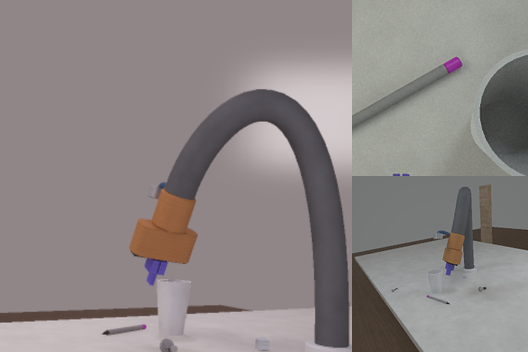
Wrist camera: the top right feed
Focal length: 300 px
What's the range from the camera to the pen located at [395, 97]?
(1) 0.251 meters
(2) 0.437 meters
1
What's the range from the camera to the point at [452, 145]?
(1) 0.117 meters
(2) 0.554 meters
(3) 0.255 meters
3
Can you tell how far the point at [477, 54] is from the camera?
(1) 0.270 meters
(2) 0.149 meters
1
